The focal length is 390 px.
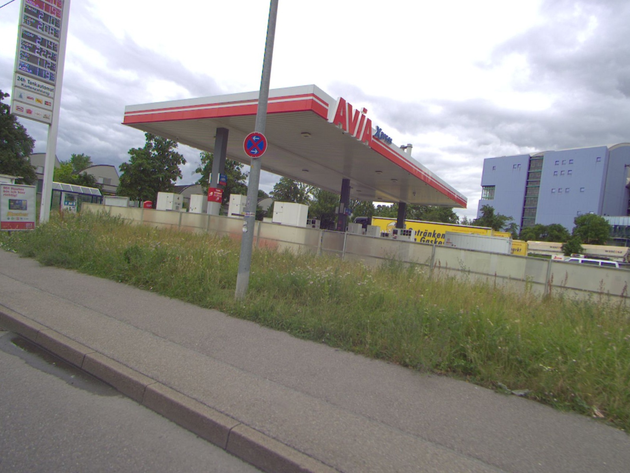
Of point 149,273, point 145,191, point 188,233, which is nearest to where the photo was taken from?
point 149,273

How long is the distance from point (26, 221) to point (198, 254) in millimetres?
6791

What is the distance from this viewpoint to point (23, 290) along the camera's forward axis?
6.10m

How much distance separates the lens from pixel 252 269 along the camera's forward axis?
8.02 metres

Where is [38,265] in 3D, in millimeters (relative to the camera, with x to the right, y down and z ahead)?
(-5845, 590, 8275)

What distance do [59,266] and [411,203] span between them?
98.2ft

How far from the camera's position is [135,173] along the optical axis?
55.0 meters

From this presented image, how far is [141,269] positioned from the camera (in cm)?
742

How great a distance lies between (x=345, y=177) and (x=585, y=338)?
780 inches

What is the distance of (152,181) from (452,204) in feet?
144

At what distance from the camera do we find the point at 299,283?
6587mm

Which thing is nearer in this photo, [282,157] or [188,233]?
[188,233]

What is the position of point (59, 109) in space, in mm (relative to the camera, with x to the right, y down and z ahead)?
(-9644, -4597, 14930)

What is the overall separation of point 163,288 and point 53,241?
16.6ft

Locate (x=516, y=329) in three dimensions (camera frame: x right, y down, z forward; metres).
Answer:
(2.60, 1.15, 4.96)

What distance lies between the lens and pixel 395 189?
1074 inches

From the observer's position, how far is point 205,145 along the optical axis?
68.2 ft

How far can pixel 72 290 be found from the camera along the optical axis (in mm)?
6409

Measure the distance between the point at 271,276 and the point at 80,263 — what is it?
14.2 feet

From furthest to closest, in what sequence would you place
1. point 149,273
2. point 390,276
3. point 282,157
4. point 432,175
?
point 432,175 > point 282,157 > point 390,276 > point 149,273

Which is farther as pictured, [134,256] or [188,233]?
[188,233]

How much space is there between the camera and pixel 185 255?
26.8 feet
